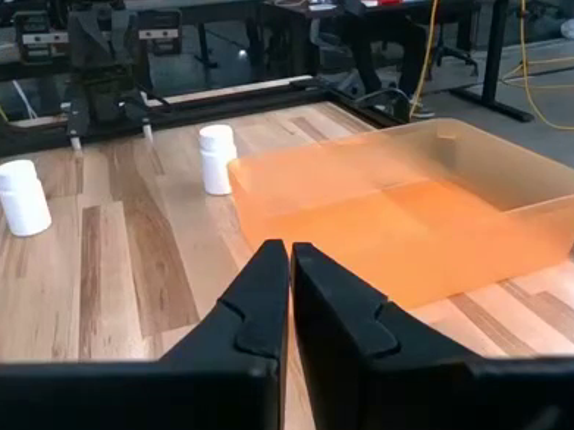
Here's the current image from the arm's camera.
Input: How far in front of the tool tip does the bottle at x=24, y=203 sit along the gripper's axis, ignoring sideways offset?
Output: 13.4 inches
Input: If the gripper were to line up with the bottle at x=24, y=203, would it shift left or right?
Output: Left
